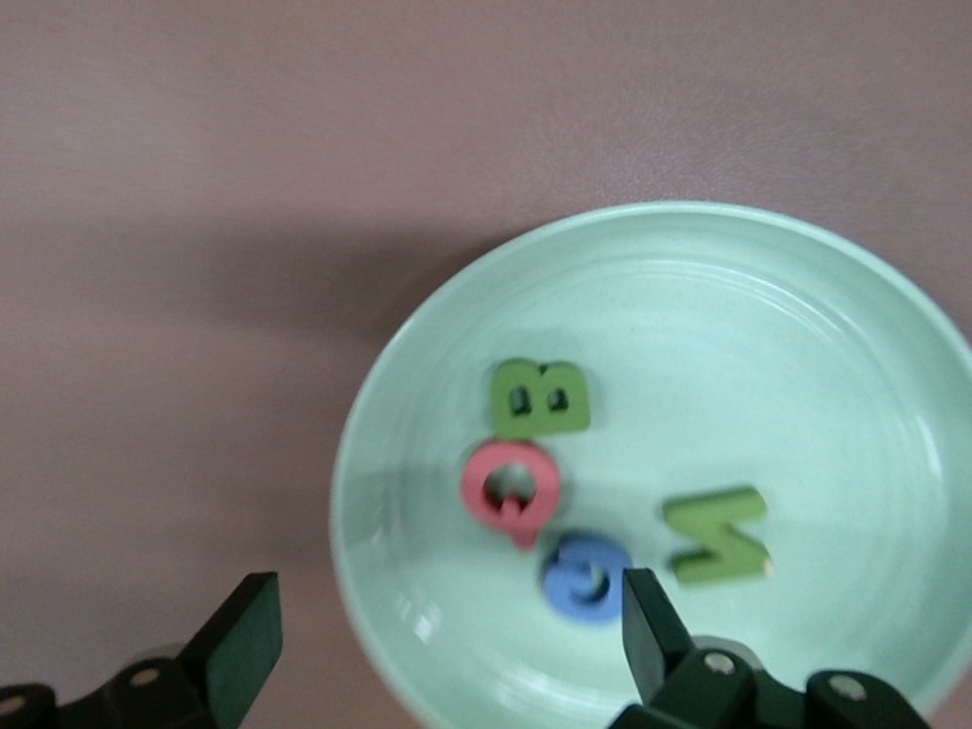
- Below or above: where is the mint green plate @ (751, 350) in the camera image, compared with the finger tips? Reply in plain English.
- In the camera image, the mint green plate @ (751, 350) is above the finger tips.
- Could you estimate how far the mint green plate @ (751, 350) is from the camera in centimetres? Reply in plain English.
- 18.2 centimetres.
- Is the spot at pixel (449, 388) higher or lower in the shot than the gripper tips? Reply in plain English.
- The spot at pixel (449, 388) is higher in the shot.
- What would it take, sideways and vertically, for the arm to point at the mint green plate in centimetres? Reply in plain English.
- About 9.2 centimetres right and 6.2 centimetres up.
